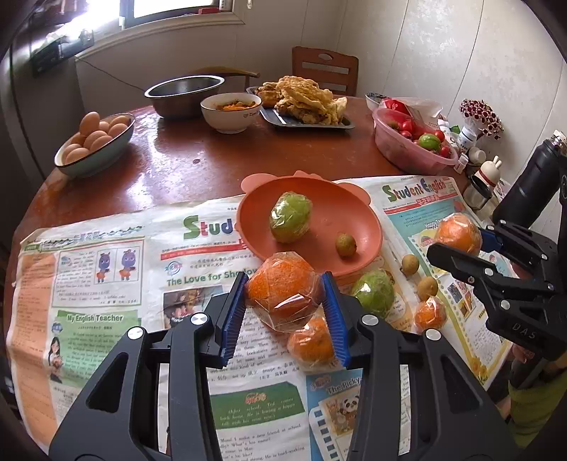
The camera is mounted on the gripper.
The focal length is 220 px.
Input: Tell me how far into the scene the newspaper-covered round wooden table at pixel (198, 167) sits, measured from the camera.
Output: Depth: 30.0 centimetres.
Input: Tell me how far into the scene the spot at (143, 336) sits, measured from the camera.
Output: Depth: 6.2 centimetres.
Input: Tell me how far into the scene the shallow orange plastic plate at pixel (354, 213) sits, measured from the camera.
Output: Depth: 25.6 centimetres.
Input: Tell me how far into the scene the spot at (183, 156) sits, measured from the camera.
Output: Depth: 31.4 centimetres.
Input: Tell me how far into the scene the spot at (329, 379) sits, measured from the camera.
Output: Depth: 14.9 centimetres.
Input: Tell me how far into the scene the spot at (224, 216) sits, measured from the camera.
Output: Depth: 23.9 centimetres.
